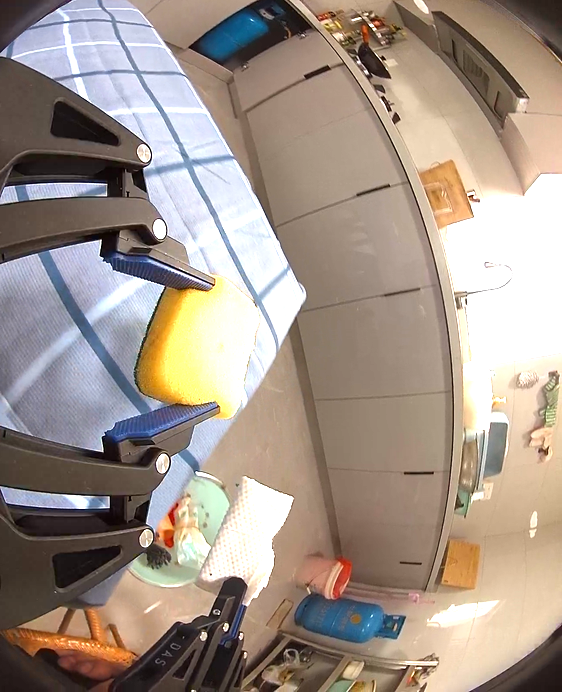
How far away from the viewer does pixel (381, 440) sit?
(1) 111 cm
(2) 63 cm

(1) 111 cm

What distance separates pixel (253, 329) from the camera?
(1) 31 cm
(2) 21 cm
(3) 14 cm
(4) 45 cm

(3) 14 cm

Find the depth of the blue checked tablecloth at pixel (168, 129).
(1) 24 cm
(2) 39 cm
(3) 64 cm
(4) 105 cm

(1) 24 cm

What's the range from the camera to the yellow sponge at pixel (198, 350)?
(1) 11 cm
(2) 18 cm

(1) 11 cm

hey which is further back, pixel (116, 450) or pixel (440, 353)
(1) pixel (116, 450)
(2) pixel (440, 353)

(2) pixel (440, 353)

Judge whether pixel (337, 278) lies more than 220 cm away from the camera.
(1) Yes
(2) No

(2) No

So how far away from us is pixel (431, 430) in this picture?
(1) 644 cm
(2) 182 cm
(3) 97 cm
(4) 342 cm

(3) 97 cm

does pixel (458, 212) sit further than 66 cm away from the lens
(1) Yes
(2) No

(1) Yes

